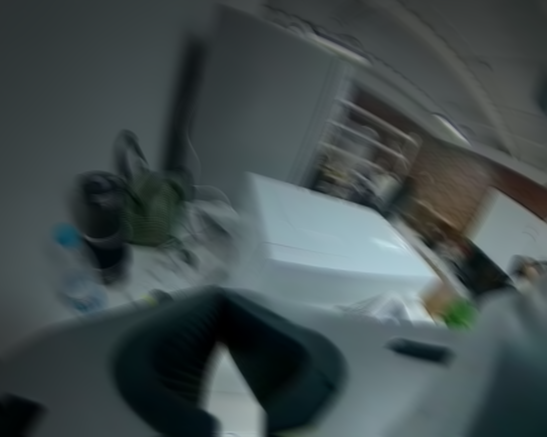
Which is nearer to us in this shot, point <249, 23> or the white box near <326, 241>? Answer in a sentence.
It's the white box near <326, 241>.
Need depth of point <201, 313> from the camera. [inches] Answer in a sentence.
I'd estimate 3.2 inches.
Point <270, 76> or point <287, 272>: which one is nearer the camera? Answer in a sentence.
That's point <287, 272>.
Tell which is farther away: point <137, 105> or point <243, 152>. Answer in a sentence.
Point <243, 152> is further away.
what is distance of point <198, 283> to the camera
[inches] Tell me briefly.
Looks like 16.8 inches.
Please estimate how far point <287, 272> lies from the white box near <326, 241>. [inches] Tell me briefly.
Roughly 4.6 inches in a straight line.
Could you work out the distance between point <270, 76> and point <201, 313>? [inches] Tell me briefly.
About 29.0 inches apart.
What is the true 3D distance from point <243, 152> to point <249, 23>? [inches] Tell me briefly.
Estimated: 18.8 inches.
